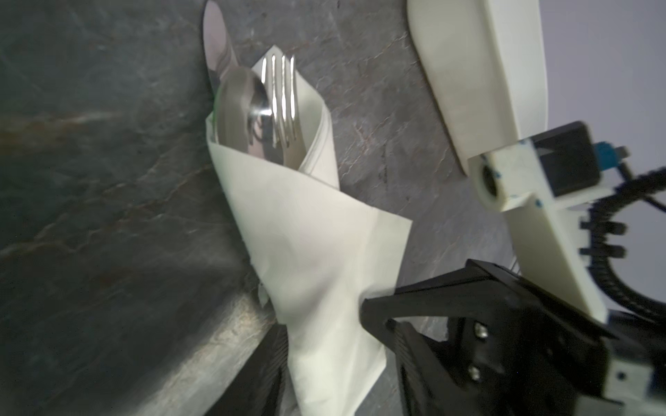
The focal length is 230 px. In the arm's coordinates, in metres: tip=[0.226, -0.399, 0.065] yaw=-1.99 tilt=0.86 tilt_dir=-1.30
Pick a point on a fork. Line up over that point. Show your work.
Fork: at (283, 104)
Where the gripper would land: (295, 316)
Offset right in the picture ≈ -0.001 m
Offset up in the picture ≈ 0.103 m
Picture right, in the arm's axes = (cos(yaw), sin(yaw)) = (cos(-1.99), sin(-1.99)) = (-0.407, -0.913)
Picture up, in the arm's axes = (-sin(yaw), cos(yaw)) = (0.913, -0.407)
Move = offset right * picture right + offset up * picture up = -0.001 * (-0.407, -0.913) + 0.103 * (0.913, -0.407) = (0.094, -0.041) m
New position = tip + move = (0.226, -0.399) + (0.094, -0.041) = (0.320, -0.440) m
Distance to move = sqrt(0.094^2 + (-0.041)^2) = 0.103 m
Lined up before moving (within 0.02 m)? 0.103 >= 0.02, so no
